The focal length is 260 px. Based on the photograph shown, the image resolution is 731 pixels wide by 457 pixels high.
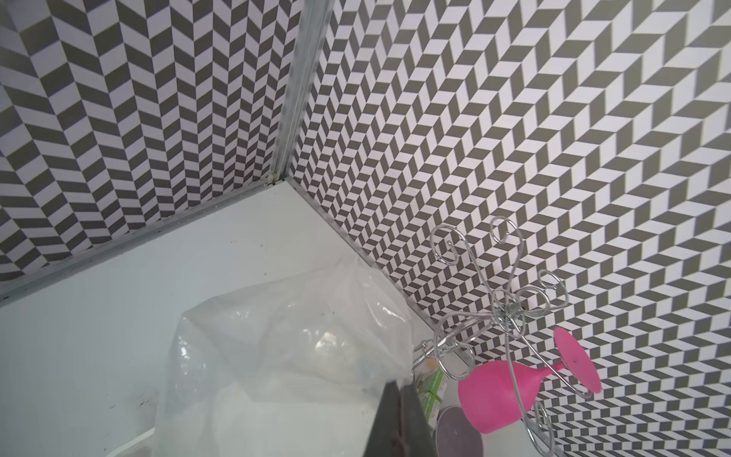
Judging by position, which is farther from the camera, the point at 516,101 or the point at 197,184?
the point at 197,184

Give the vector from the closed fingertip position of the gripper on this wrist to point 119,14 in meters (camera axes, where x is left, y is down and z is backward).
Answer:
(0.257, -0.258, -0.157)

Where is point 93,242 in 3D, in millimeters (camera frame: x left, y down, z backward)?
(447, 4, -398)

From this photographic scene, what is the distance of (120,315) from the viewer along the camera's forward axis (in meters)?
0.38

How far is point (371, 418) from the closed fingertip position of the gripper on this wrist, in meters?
0.21

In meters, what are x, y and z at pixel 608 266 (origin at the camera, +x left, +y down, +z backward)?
(-0.362, 0.039, -0.404)

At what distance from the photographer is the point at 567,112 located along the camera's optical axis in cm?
34.4

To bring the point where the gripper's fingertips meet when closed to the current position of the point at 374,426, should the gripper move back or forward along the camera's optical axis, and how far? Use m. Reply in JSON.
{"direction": "back", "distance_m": 0.027}

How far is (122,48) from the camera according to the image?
0.27m

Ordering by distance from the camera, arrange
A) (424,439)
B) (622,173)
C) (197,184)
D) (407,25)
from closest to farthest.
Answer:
(424,439) < (622,173) < (407,25) < (197,184)

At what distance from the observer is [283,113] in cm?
52.1

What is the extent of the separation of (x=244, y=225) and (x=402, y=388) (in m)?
0.57

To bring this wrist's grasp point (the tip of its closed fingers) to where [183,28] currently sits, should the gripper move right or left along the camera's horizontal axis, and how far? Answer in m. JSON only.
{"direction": "left", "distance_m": 0.229}

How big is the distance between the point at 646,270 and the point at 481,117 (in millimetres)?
326

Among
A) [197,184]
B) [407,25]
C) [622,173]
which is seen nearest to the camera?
[622,173]

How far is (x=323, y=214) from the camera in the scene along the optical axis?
2.235 feet

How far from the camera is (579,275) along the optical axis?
1.416 feet

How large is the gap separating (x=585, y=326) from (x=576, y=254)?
14.6 cm

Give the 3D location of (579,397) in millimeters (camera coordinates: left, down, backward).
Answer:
(-434, 321, -552)

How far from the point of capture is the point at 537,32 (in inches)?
12.78

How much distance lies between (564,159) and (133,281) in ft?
2.26

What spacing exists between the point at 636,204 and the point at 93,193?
0.75m

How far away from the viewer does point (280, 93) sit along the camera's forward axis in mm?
486

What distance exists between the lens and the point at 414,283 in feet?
2.10

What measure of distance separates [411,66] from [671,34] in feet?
0.98

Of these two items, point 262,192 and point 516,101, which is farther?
point 262,192

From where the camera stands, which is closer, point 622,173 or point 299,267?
point 622,173
